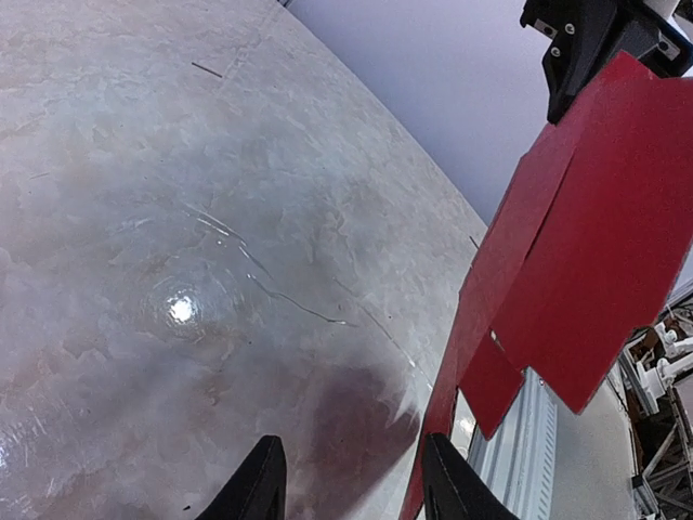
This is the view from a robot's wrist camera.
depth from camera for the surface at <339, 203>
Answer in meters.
0.356 m.
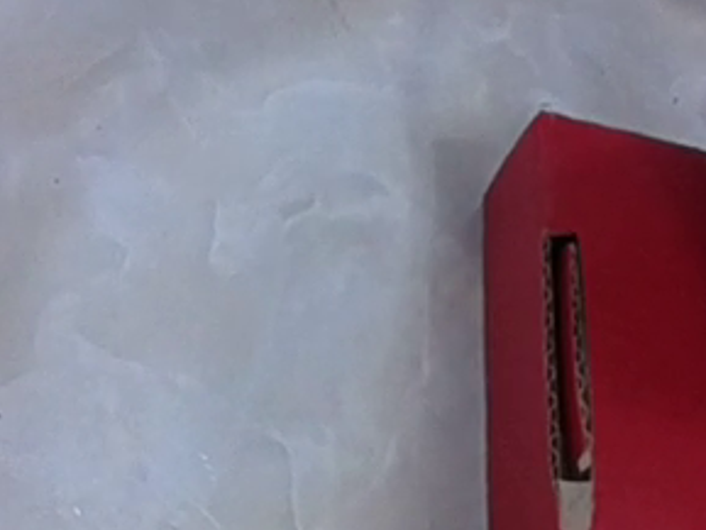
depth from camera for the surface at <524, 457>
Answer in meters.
0.109 m.
